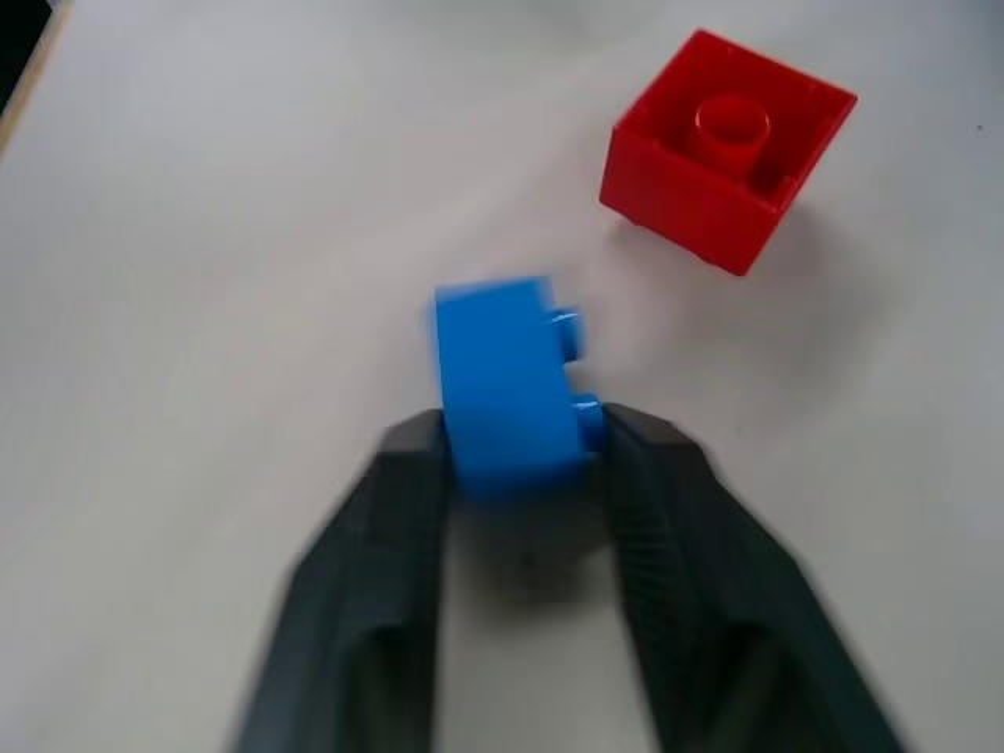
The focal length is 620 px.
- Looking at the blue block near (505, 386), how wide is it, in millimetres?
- 19mm
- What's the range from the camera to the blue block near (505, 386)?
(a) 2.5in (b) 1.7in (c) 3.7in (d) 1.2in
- (c) 3.7in
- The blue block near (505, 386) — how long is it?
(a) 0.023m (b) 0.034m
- (b) 0.034m
